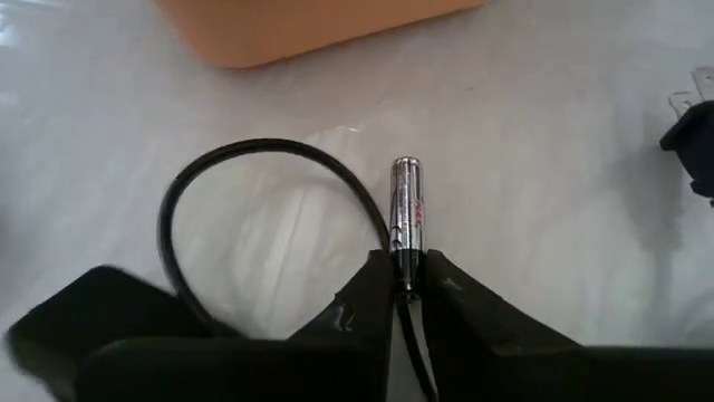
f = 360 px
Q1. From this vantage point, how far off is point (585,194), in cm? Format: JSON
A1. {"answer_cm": 12.4}

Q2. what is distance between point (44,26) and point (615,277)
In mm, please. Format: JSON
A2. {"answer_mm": 230}

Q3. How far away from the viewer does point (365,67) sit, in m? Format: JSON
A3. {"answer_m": 0.141}

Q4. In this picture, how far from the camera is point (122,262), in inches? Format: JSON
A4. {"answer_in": 4.4}

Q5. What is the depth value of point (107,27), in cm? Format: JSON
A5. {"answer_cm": 14.4}

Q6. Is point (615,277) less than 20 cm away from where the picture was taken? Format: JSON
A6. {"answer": true}

